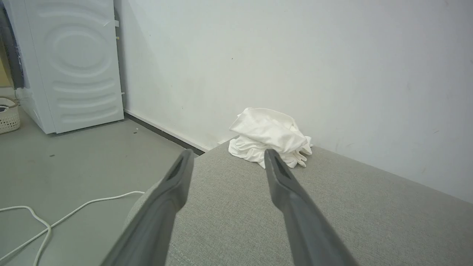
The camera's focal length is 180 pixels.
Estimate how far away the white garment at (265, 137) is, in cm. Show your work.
Real size ~ 17.9 cm
Edge pixels: (232, 123), (300, 152)
Apparent size = sqrt((300 - 232)**2 + (152 - 123)**2) = 74 px
Depth = focal length * real size / apparent size = 180 * 17.9 / 74 = 43.5 cm
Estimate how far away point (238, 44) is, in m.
0.781
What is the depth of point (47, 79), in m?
0.973
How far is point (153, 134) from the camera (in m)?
1.359
